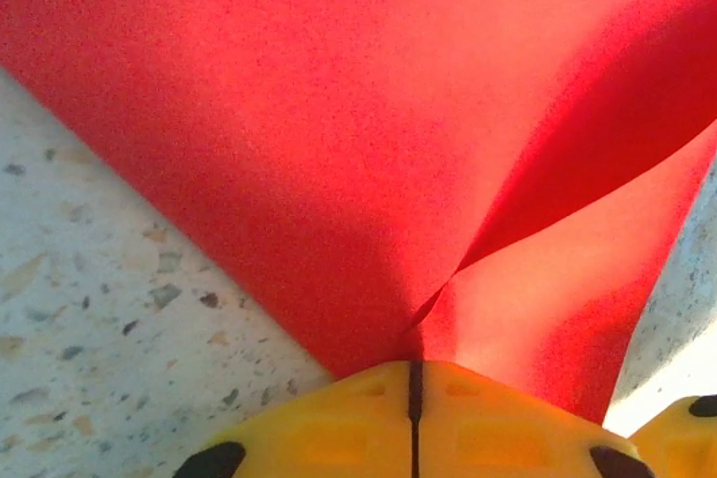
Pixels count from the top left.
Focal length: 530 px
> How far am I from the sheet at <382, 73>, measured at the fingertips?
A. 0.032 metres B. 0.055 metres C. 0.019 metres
B
